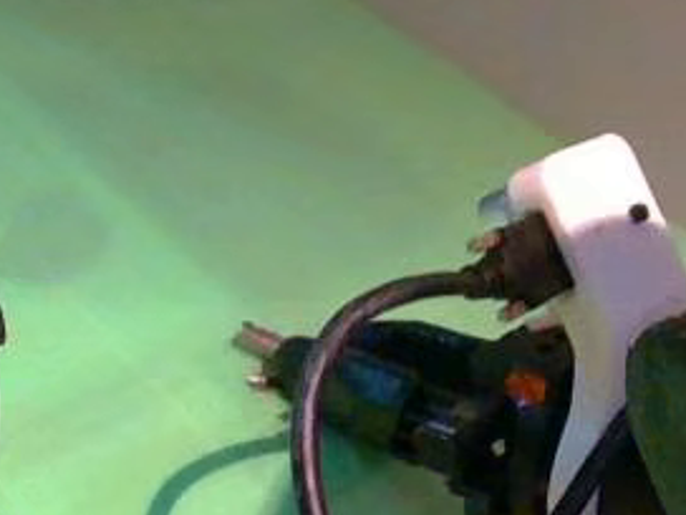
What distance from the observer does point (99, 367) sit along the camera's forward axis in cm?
33.5

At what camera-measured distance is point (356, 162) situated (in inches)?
19.70

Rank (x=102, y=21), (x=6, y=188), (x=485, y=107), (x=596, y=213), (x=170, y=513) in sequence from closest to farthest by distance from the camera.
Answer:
(x=596, y=213), (x=170, y=513), (x=6, y=188), (x=102, y=21), (x=485, y=107)

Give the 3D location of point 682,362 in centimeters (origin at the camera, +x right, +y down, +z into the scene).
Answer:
(3.1, 1.0, 9.9)

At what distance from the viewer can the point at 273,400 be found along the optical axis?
0.36 metres

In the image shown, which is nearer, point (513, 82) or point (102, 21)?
point (102, 21)

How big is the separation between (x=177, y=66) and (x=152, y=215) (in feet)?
0.41

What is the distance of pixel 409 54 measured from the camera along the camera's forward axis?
2.020 feet

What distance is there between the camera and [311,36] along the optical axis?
58.7 centimetres

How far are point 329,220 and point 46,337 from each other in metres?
0.16

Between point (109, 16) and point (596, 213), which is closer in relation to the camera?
point (596, 213)

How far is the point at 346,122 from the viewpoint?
527 millimetres

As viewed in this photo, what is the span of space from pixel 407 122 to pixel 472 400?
0.27 m

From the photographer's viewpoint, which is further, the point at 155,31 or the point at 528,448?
the point at 155,31

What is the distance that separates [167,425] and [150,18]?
27.4 centimetres

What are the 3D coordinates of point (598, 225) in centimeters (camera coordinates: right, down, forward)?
(6.3, -0.8, 26.2)

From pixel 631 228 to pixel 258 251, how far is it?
18.4cm

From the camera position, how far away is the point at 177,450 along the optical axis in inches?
12.72

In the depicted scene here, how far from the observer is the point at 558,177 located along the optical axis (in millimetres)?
260

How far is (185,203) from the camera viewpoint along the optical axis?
0.42m

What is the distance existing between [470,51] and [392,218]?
179 mm

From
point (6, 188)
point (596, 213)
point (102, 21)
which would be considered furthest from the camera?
point (102, 21)

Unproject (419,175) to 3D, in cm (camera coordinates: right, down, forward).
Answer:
(3.7, -4.0, 51.6)
